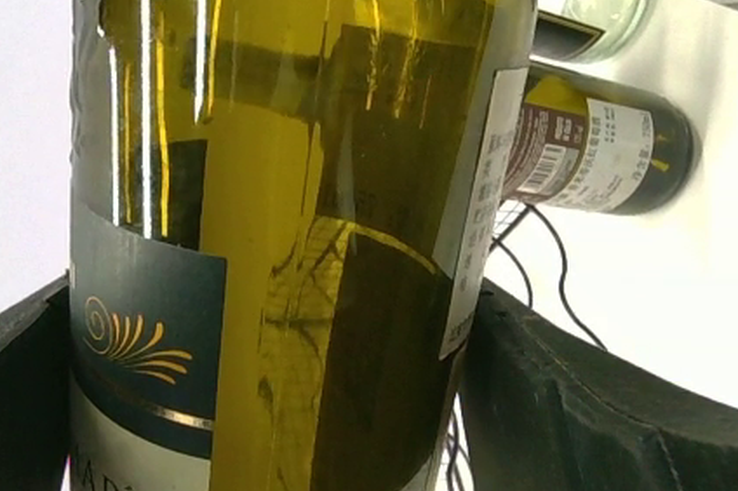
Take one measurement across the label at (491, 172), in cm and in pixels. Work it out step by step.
Real size ≈ 4.5 cm
Edges: (455, 350), (512, 70)
Size in pixels = sqrt((512 - 455)^2 + (350 - 70)^2) = 286 px
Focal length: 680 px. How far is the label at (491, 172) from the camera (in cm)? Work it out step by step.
Distance from the camera = focal length * real size / size in pixels = 680 * 4.5 / 286 = 10.7 cm
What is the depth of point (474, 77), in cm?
9.5
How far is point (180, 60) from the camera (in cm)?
9.0
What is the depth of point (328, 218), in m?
0.093
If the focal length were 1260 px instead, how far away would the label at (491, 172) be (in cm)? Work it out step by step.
Distance from the camera = focal length * real size / size in pixels = 1260 * 4.5 / 286 = 19.8 cm
